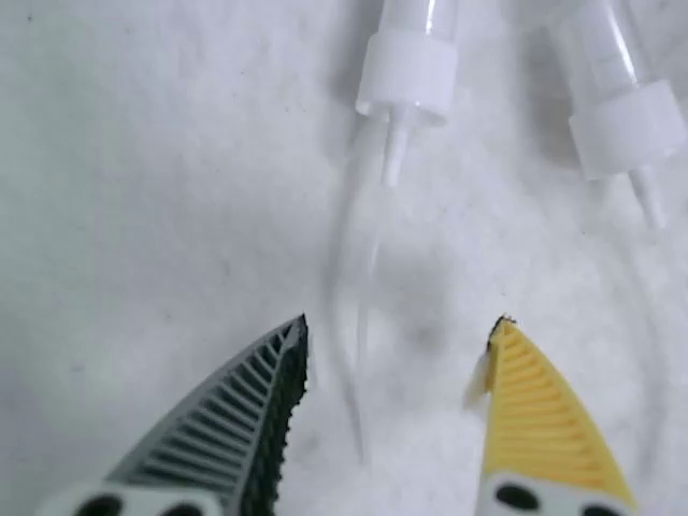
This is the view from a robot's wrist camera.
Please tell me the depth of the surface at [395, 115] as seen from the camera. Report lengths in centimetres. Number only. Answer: 11.3
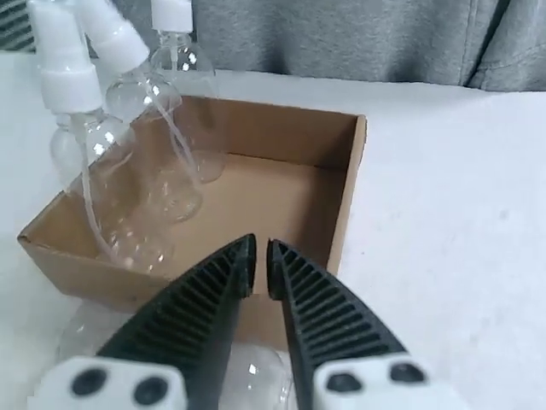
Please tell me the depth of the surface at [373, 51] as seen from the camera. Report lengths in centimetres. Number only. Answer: 45.0
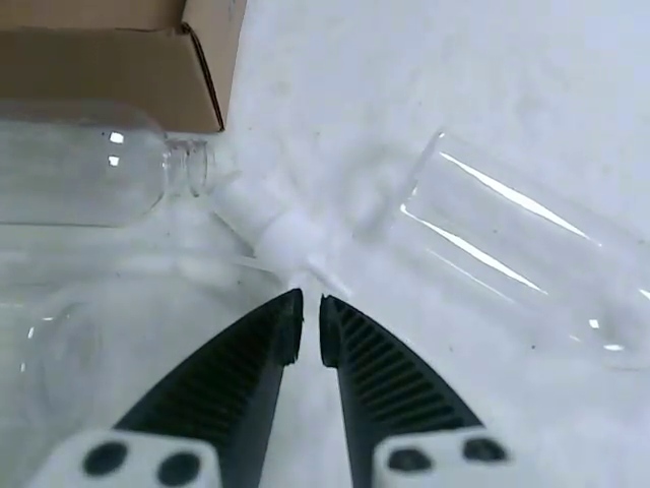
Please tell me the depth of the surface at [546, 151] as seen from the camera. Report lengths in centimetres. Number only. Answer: 20.3
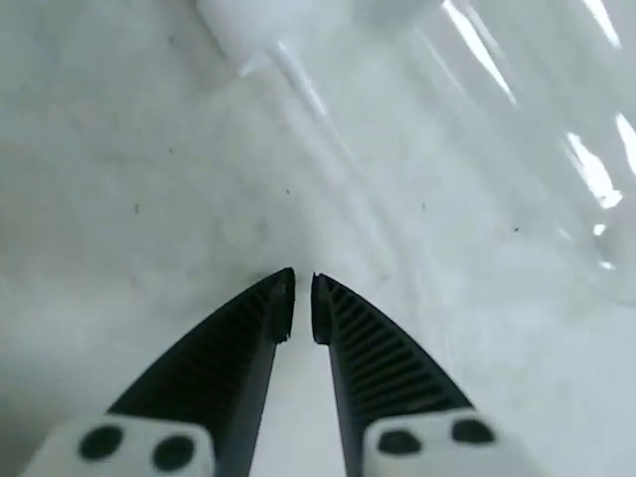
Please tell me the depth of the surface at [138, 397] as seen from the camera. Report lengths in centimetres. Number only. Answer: 8.6
